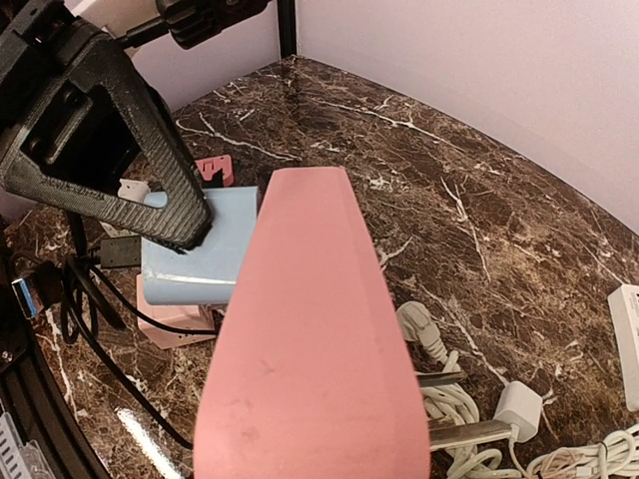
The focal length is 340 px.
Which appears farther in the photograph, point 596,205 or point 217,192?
point 596,205

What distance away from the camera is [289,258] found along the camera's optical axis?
0.245 feet

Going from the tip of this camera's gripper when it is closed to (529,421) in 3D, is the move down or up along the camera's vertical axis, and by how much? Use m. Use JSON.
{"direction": "down", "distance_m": 0.103}

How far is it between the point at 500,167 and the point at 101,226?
595 millimetres

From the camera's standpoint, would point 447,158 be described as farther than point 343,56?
No

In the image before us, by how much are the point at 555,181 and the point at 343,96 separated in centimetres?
40.2

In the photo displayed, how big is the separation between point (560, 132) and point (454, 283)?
1.140ft

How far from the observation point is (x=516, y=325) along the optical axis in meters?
0.318

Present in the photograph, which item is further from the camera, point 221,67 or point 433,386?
point 221,67

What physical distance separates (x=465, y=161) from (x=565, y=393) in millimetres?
355

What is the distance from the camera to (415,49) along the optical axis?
1.777ft

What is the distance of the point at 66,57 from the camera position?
0.087 meters

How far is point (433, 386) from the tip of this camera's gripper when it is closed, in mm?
192

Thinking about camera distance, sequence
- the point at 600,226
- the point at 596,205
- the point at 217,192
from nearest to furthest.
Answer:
the point at 217,192 → the point at 600,226 → the point at 596,205

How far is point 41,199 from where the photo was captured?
0.093 m

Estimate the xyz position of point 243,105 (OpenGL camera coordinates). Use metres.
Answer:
(-0.120, 0.241, -0.573)

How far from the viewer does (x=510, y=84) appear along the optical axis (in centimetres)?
45.8

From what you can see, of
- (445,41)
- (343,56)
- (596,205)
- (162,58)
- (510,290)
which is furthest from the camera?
(343,56)

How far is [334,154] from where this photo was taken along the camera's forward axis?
48.4cm

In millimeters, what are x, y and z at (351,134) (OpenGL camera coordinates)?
(65, 165, -514)

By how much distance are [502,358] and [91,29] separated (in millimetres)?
397

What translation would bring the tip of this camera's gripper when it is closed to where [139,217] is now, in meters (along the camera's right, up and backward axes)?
(-0.057, 0.060, -0.010)

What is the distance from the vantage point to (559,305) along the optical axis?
0.329 m

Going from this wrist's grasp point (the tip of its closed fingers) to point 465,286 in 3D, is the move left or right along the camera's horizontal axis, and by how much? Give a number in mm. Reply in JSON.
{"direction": "right", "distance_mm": 172}

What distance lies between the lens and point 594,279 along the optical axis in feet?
1.134

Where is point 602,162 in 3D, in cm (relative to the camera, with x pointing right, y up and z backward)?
(47.5, 12.7, -40.5)

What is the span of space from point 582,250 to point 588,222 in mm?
72
